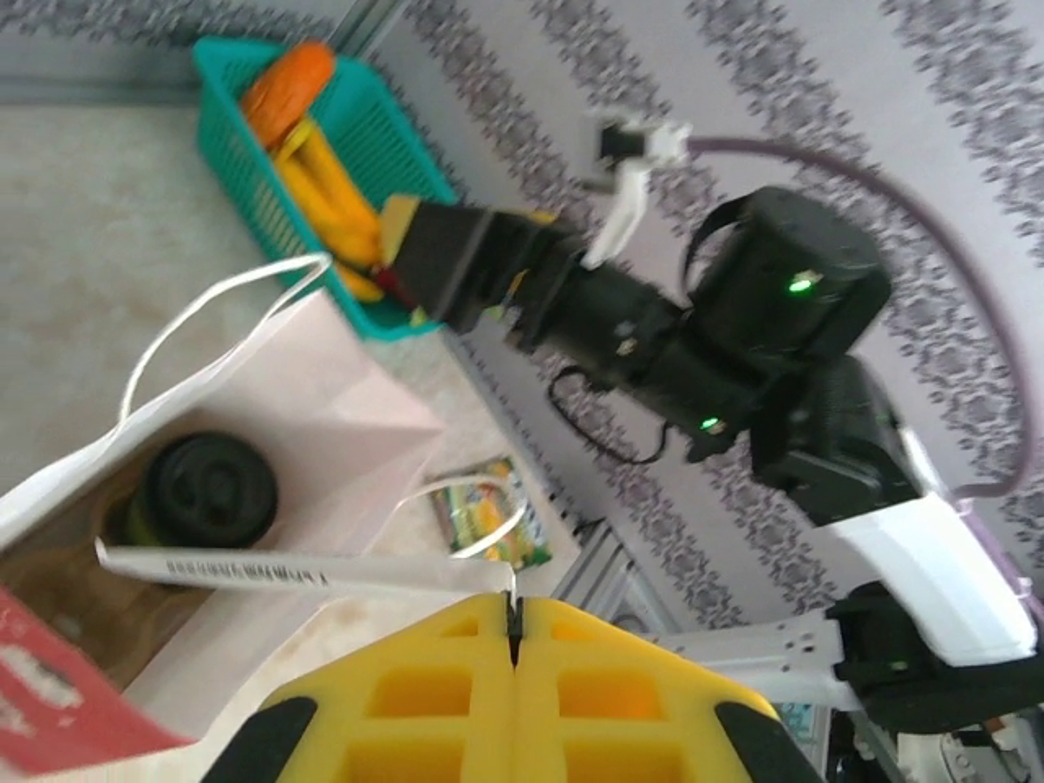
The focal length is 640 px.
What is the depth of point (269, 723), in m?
0.060
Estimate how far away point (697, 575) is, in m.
0.887
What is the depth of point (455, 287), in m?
0.295
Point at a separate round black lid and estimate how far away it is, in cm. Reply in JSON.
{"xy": [207, 488], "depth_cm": 41.5}
